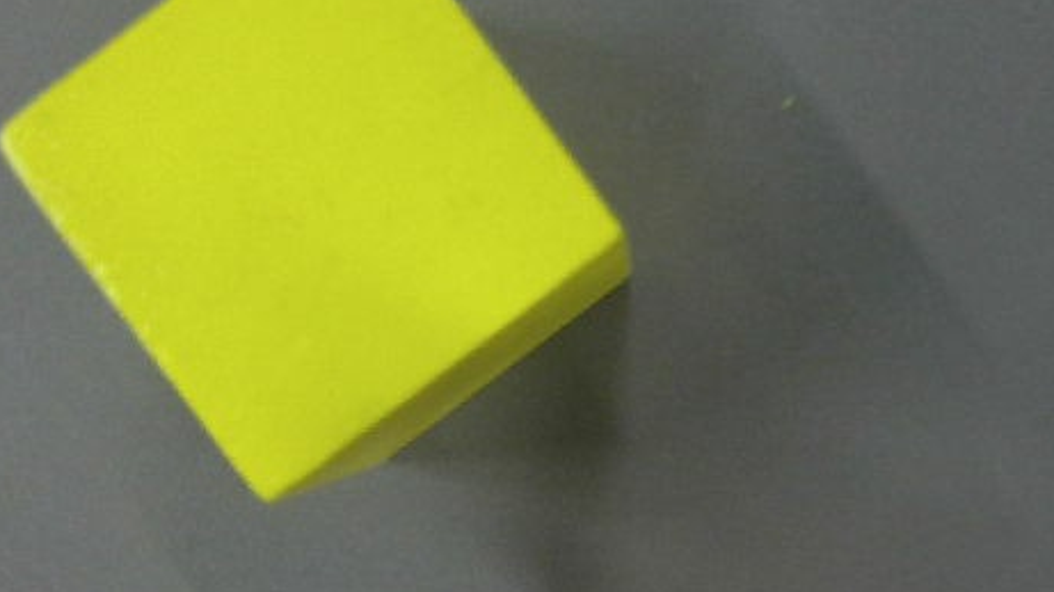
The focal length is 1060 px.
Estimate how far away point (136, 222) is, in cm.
11.5
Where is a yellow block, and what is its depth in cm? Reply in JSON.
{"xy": [298, 172], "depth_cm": 11.6}
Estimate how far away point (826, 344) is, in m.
0.18
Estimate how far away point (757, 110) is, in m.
0.17
